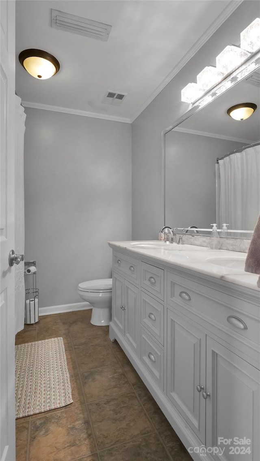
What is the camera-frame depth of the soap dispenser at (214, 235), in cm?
165.0
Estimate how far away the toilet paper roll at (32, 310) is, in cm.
255.1
